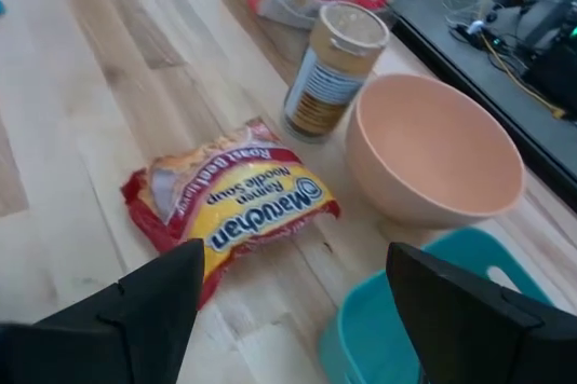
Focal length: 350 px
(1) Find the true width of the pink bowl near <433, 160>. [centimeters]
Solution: about 14.8 cm
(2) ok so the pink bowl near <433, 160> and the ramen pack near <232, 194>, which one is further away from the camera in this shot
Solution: the pink bowl
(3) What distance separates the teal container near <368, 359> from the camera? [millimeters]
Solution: about 244 mm
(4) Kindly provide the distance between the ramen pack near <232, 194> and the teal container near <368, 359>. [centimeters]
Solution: about 15.0 cm
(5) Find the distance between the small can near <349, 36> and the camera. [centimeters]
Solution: about 27.7 cm
